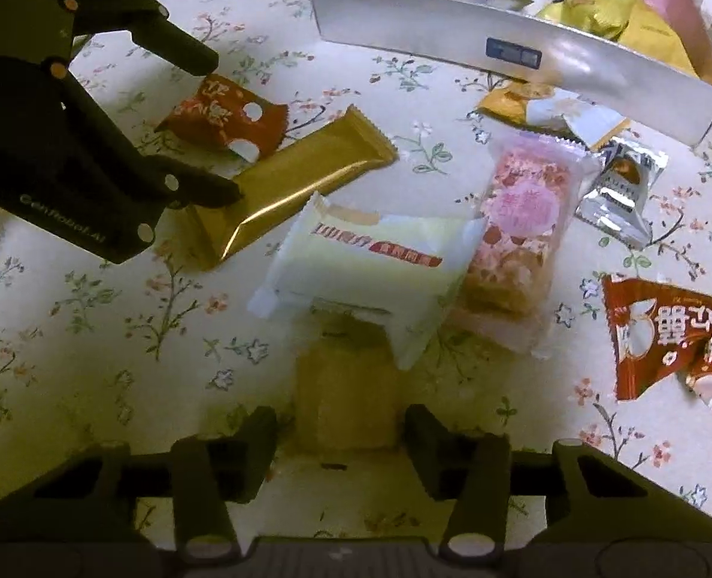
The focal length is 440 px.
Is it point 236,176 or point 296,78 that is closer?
point 236,176

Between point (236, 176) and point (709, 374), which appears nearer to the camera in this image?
point (709, 374)

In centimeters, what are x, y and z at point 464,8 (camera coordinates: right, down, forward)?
(6.0, -15.2, 20.2)

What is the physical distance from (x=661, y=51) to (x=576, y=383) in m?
0.208

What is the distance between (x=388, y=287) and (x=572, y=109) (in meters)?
0.134

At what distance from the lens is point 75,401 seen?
0.172 m

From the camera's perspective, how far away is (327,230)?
0.186 meters

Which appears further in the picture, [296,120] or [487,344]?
[296,120]

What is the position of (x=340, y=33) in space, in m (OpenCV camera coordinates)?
(-0.008, -0.164, 0.251)

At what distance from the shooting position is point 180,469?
0.255 ft

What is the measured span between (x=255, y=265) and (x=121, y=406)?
3.45 inches

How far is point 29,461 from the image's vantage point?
160mm

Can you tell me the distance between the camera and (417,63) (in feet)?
0.806

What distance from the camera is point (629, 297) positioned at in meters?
0.155

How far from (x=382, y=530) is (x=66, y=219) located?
148 millimetres

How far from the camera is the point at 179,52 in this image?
194 millimetres

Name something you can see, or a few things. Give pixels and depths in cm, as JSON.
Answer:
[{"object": "box", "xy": [517, 47], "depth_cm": 20.9}, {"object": "long bar", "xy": [295, 185], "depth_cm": 20.1}, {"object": "biscuit packet", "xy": [547, 110], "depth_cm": 19.1}, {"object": "small tan snack", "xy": [346, 400], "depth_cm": 14.7}, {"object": "crisp-rice packet", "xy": [523, 230], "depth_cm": 16.0}, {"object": "cake packet", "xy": [373, 277], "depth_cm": 16.6}]

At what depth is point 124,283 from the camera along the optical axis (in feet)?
0.646
